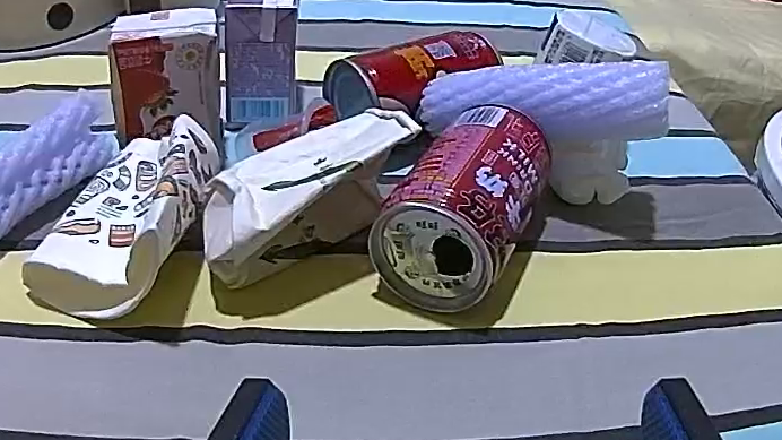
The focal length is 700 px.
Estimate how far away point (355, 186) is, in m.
0.263
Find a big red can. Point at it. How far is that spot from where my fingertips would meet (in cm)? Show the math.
Where the fingertips would meet: at (469, 391), depth ≈ 13.1 cm
Big red can: at (443, 235), depth ≈ 24.4 cm
Ahead = object depth - fingertip depth = 24.4 - 13.1 = 11.3 cm
Right of the fingertips ≈ -0.9 cm
Down from the fingertips ≈ -2.6 cm
Distance = √(ahead² + right² + down²) = √(11.3² + (-0.9)² + (-2.6)²) = 11.6 cm
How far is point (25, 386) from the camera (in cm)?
20.4
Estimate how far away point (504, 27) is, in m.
0.509
